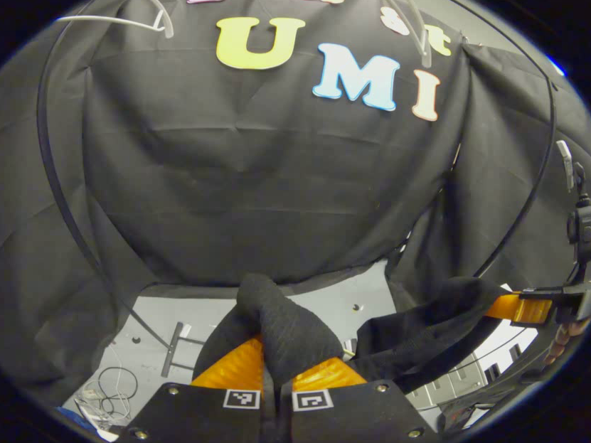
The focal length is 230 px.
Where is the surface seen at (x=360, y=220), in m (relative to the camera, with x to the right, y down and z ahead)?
(0.330, -0.008, 1.120)

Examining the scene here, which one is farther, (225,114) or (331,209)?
(331,209)

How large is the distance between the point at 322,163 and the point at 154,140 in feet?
2.09

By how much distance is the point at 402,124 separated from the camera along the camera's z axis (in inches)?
32.31

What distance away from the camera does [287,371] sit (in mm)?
83

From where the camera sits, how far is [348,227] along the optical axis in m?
1.13

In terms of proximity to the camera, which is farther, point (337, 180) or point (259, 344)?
point (337, 180)

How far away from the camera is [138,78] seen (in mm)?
472

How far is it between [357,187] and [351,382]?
0.96 metres

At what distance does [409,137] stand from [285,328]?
104.9 centimetres

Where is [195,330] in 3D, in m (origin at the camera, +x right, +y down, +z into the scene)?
(-0.503, 0.643, 0.965)

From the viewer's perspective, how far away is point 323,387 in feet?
0.25

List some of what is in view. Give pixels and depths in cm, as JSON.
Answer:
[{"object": "dark garment", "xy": [284, 328], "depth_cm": 10.5}]

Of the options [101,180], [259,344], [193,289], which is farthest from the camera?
[193,289]

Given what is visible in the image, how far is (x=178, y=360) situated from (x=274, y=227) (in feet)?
2.96

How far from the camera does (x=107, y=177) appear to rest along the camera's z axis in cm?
63.8

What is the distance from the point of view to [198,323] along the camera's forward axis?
100.1 cm

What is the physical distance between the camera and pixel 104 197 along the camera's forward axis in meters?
0.68
